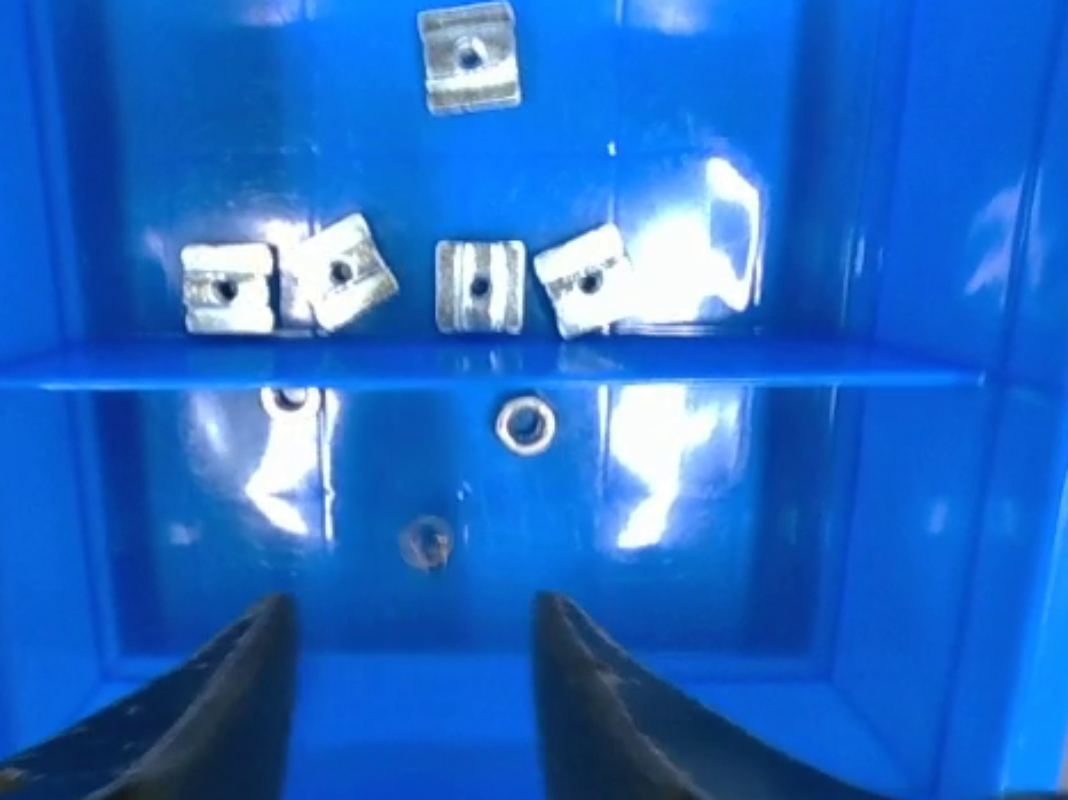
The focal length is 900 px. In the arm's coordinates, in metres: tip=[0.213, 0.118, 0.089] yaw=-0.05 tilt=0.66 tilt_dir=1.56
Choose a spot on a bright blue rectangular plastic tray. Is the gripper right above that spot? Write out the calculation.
Bright blue rectangular plastic tray: at (872, 147)
Where the gripper would land: (426, 503)
Error right in the image ≈ 0.097 m
Error up in the image ≈ 0.083 m
Image right, in the arm's axes = (cos(yaw), sin(yaw)) = (cos(-0.05), sin(-0.05)) = (0.999, -0.050)
Image up, in the arm's axes = (-sin(yaw), cos(yaw)) = (0.050, 0.999)
Move = error right × image right + error up × image up = 0.097 × (0.999, -0.050) + 0.083 × (0.050, 0.999) = (0.101, 0.078) m
New position = tip + move = (0.213, 0.118) + (0.101, 0.078) = (0.314, 0.196) m
Distance to move = √(0.101² + 0.078²) = 0.128 m
Lined up (within 0.02 m)? 0.128 ≥ 0.02, so no
